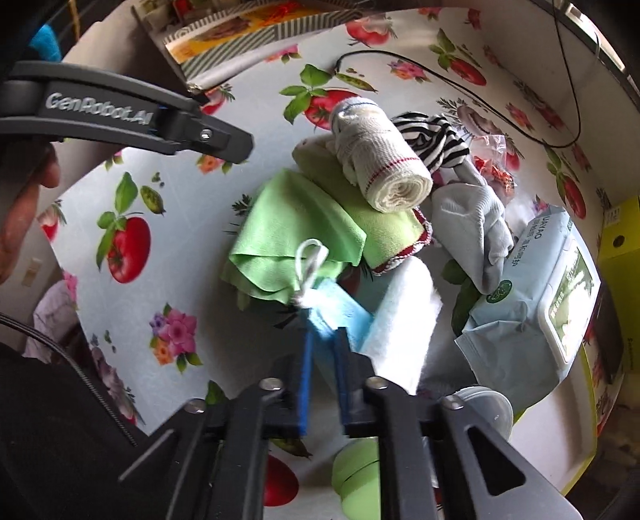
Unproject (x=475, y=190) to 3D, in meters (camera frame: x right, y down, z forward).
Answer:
(0.113, -0.059, 0.145)

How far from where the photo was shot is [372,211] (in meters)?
0.142

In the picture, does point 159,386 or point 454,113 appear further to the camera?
point 454,113

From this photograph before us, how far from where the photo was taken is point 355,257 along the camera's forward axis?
5.23 inches

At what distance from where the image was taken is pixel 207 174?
0.660ft

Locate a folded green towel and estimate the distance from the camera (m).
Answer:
[384,232], 0.140 m

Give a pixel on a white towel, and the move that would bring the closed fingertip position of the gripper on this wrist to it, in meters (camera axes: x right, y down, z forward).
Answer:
[404, 320], offset (0.046, -0.010, -0.001)

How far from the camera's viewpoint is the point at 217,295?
0.180 metres

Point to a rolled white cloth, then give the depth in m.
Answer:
[384,168], 0.115 m

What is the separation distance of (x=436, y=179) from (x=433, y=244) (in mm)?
55

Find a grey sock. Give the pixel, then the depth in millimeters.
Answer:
[476,216], 135 millimeters

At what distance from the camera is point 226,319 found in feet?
0.580

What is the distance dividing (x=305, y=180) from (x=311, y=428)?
0.591 ft

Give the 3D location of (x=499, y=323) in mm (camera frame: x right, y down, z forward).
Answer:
(118, 33, 127)

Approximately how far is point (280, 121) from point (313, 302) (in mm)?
188

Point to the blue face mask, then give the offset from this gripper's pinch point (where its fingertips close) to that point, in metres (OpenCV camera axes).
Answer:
(340, 312), offset (0.010, -0.014, 0.004)

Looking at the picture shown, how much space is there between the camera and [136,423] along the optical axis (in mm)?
157

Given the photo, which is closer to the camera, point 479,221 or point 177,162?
point 479,221

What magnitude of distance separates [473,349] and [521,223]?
0.152 meters

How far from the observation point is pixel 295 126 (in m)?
0.208

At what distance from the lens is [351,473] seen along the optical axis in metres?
0.115

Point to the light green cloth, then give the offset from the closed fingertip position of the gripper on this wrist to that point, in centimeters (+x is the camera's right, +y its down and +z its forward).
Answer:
(292, 236), offset (-1.7, -5.8, 1.6)

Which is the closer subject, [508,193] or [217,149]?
[217,149]
